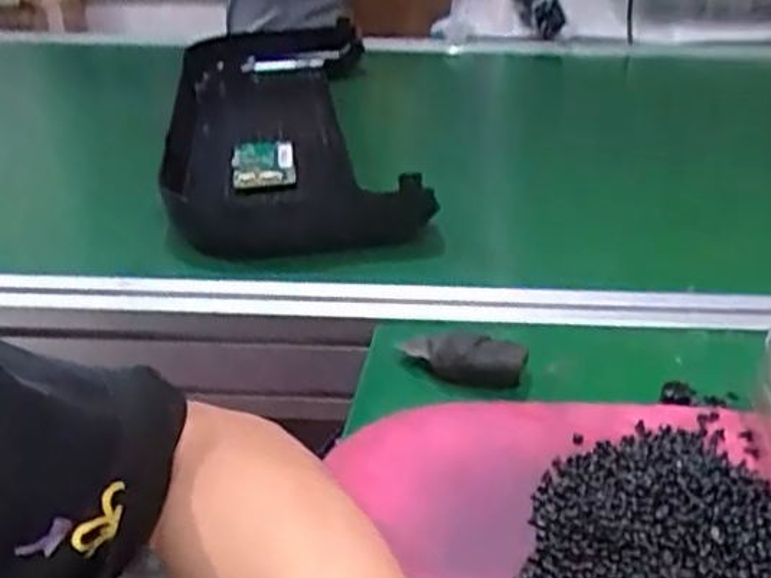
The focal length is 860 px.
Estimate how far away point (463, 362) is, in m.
0.451
